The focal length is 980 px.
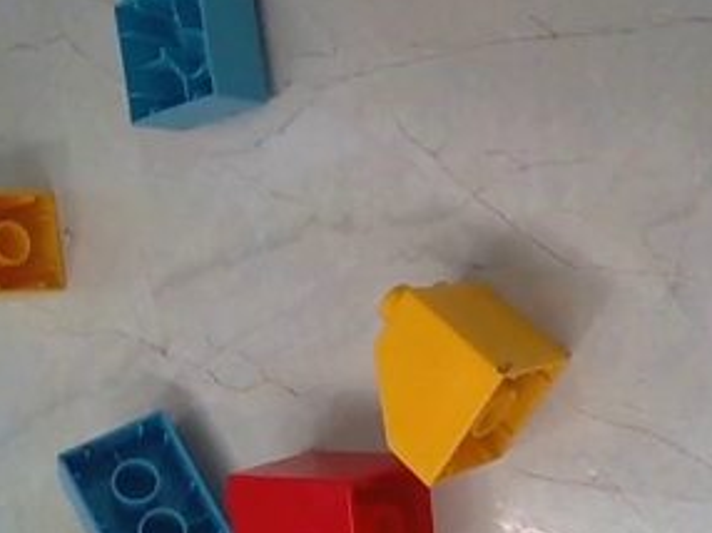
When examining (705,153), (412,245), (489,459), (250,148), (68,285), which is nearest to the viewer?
(705,153)

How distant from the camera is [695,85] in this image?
0.20m

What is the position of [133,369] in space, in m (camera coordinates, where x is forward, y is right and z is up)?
(0.304, -0.067, -0.032)

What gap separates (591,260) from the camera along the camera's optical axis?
21.3 centimetres

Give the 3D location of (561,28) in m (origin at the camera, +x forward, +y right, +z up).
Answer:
(0.216, 0.045, 0.052)

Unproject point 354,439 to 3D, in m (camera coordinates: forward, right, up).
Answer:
(0.254, 0.000, -0.045)

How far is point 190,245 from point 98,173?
0.04 meters

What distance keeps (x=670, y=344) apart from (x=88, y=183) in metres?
0.19

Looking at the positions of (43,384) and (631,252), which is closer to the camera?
(631,252)

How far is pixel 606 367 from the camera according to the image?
0.693 feet

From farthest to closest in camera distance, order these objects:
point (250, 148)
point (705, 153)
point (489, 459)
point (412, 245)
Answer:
point (250, 148) → point (412, 245) → point (489, 459) → point (705, 153)

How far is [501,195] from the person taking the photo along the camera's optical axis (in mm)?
226

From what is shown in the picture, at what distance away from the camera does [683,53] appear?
20.0 centimetres

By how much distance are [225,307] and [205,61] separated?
0.07 m

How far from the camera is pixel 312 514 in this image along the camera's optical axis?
222mm

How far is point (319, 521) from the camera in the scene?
0.22 meters

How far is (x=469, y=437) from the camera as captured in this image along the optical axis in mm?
211

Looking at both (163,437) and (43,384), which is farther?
(43,384)

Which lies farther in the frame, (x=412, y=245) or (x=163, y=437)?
(x=163, y=437)

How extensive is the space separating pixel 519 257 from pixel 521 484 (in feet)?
0.17

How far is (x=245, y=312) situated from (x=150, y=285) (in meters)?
0.04

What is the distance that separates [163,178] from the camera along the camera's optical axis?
0.29 metres

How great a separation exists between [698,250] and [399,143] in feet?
0.26
